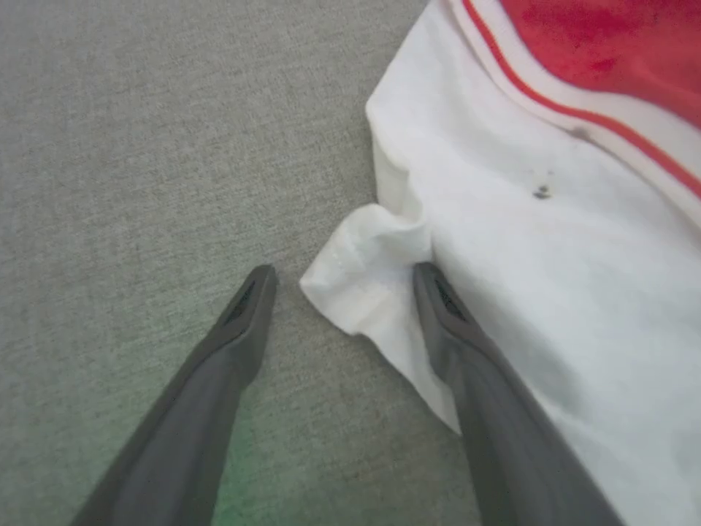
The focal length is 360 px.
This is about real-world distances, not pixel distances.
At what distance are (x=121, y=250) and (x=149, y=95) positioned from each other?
0.060m

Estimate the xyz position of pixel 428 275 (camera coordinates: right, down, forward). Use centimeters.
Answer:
(2.2, 0.3, 10.4)

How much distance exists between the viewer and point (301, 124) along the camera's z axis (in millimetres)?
124

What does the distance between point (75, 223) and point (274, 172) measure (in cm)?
7.0

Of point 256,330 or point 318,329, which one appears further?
point 318,329

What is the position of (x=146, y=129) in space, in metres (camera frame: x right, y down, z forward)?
(-0.074, -0.048, 0.122)

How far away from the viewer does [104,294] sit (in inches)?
4.25

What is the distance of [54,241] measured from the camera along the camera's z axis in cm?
11.2

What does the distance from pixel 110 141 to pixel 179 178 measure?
3.1cm

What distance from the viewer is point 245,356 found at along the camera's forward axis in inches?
3.21

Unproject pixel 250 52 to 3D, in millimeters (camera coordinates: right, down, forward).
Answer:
(-38, -81, 130)

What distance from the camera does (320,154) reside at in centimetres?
12.2

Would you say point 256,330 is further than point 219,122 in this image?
No

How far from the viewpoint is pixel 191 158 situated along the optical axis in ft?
0.395

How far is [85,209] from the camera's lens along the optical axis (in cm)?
11.5

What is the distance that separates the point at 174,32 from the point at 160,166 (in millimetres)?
59

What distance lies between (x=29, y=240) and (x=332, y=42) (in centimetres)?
12.9

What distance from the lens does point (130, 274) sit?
11.1 cm

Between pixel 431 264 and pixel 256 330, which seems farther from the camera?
pixel 431 264

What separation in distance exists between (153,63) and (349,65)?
0.075 metres

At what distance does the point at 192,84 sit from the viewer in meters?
0.127
